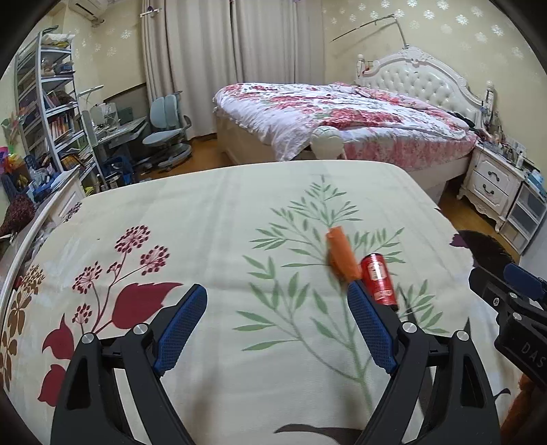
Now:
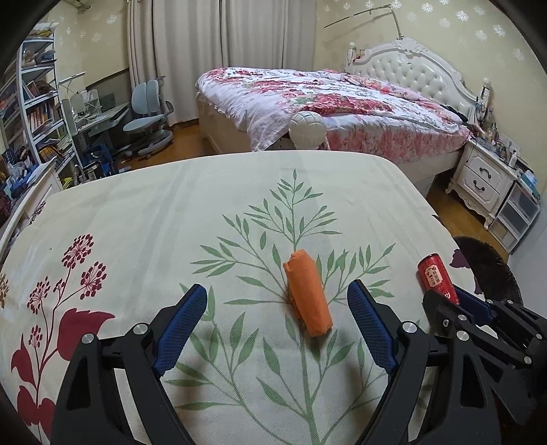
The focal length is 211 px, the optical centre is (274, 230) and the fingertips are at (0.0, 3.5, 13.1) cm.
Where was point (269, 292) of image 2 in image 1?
[314, 258]
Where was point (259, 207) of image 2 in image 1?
[299, 202]
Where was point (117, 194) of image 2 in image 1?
[165, 194]
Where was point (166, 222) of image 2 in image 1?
[221, 214]
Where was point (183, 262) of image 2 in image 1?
[242, 241]
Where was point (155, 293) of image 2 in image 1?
[221, 264]
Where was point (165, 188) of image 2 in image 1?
[214, 189]
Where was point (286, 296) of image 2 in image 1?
[327, 260]
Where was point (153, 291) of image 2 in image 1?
[219, 263]
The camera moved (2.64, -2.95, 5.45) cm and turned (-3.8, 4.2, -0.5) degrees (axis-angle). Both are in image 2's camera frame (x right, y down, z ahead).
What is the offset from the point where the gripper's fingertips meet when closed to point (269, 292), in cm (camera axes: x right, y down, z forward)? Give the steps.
In image 1: (314, 258)
Lens distortion: small
Without the rotation = (314, 258) rotated by (3.8, -4.2, 0.5) degrees = (298, 244)
Shift in y = 244 - 292 = -48 px
Pixels from centre = 244 - 230 = 14 px
Depth = (focal length · move down - pixels from centre · move ahead) / shift = (211 · (-2.95) - 14 · 5.45) / (-48) = (-622.45 - 76.3) / (-48) = -698.75 / (-48) = 14.6 cm
Right of the camera ≈ -0.4 cm
Down from the camera ≈ 4.4 cm
From the fingertips = (right, down, depth) - fingertips = (-0.4, 4.4, 14.6) - (0.0, 3.5, 13.1) = (-0.4, 0.9, 1.5) cm
Would the fingertips close on that exact spot? maybe
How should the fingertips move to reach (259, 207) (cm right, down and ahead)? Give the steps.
In image 1: (299, 202)
Lens distortion: small
Without the rotation = (299, 202) rotated by (3.8, -4.2, 0.5) degrees = (284, 188)
Shift in x = 284 - 259 = 25 px
Pixels from centre = 284 - 274 = 10 px
Depth = (focal length · move right - pixels from centre · move ahead) / shift = (211 · 2.64 - 10 · 5.45) / 25 = (557.04 - 54.5) / 25 = 502.54 / 25 = 20.1 cm
Right of the camera = (x - centre x) · depth / focal length = (259 - 274) · 20.1 / 211 = -1.4 cm
Down from the camera = (y - centre y) · depth / focal length = (207 - 230) · 20.1 / 211 = -2.2 cm
From the fingertips = (right, down, depth) - fingertips = (-1.4, -2.2, 20.1) - (0.0, 3.5, 13.1) = (-1.4, -5.7, 7.0) cm
Would the fingertips close on that exact spot? no
